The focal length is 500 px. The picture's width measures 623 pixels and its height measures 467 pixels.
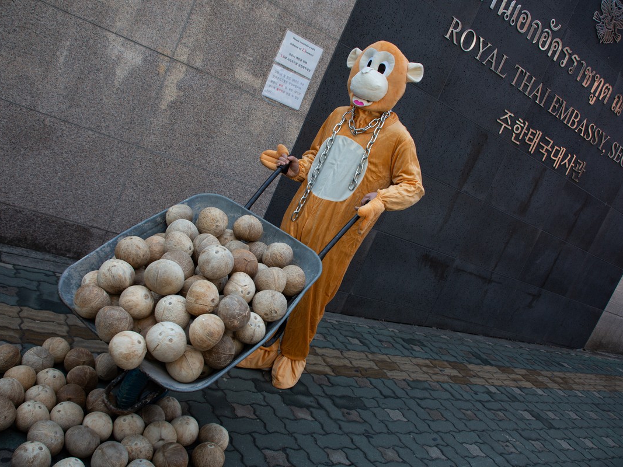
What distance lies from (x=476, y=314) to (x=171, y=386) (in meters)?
6.14

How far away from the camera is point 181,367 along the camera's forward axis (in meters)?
2.20

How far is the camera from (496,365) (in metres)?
6.47

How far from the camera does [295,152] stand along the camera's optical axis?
5.22m

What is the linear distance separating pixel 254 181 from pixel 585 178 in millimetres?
5514

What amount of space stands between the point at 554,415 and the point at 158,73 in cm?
548

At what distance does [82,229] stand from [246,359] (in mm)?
2042

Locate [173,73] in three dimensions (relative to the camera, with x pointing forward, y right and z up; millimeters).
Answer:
(4468, -1255, 1447)

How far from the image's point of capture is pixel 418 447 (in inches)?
149

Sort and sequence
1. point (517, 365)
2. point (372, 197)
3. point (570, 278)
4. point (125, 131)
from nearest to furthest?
point (372, 197), point (125, 131), point (517, 365), point (570, 278)

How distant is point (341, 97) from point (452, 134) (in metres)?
1.62

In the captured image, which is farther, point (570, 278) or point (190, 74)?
point (570, 278)

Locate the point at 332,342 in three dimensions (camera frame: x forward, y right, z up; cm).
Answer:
(499, 21, -110)

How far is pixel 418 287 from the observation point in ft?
21.7

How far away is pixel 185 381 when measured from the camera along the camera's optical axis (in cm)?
220

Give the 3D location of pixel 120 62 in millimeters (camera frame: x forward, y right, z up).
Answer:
(4268, -1659, 1483)

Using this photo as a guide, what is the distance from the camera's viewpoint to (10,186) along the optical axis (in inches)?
165

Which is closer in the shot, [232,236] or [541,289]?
[232,236]

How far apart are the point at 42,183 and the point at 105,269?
2.47 metres

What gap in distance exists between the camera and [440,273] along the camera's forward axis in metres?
6.74

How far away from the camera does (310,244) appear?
3663mm

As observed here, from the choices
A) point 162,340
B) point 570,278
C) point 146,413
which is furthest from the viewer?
point 570,278

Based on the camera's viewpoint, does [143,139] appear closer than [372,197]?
No
